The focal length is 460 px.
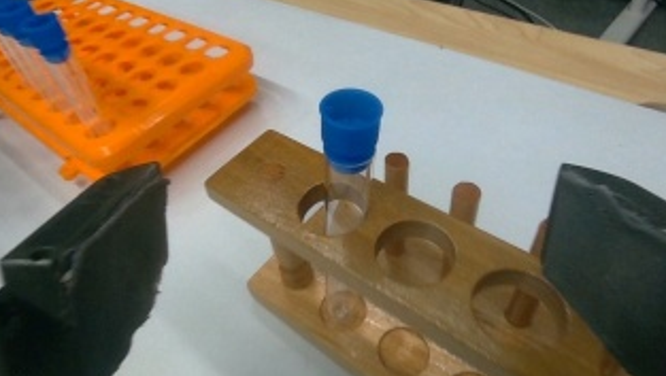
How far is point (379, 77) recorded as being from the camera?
0.335m

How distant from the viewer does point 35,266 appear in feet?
0.181

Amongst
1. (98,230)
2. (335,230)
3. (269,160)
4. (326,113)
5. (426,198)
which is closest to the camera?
(98,230)

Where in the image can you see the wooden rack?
[411,268]

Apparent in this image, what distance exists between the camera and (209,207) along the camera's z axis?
26.8 cm

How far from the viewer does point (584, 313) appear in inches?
3.19

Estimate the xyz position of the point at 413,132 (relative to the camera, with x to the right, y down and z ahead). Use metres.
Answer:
(0.050, -0.035, 0.293)

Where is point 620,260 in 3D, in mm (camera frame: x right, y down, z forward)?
(43, 11, 72)

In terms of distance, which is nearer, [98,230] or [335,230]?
[98,230]

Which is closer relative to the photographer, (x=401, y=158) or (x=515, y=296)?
(x=515, y=296)

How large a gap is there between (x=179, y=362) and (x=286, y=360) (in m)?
0.049

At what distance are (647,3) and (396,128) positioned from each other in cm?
153.3

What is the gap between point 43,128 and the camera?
0.869 ft

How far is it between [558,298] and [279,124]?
0.732 ft

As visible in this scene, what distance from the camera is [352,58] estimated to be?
35.6 cm

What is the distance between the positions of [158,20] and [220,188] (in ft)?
0.760

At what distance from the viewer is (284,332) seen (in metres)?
0.214

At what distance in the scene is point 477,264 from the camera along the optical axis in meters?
0.130
